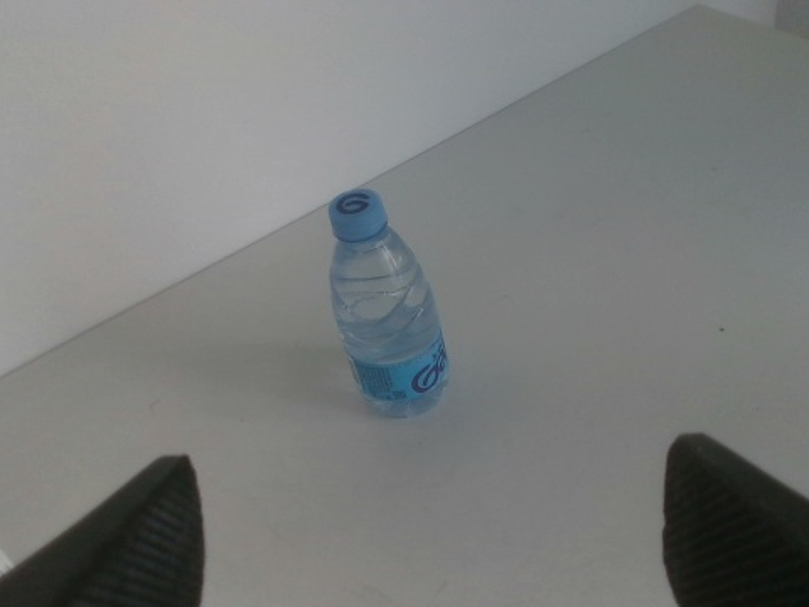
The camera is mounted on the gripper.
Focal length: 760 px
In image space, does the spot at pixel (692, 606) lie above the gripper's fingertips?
no

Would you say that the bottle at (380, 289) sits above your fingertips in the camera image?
yes

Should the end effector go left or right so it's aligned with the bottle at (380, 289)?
left

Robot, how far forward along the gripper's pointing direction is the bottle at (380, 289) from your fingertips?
~31.8 cm

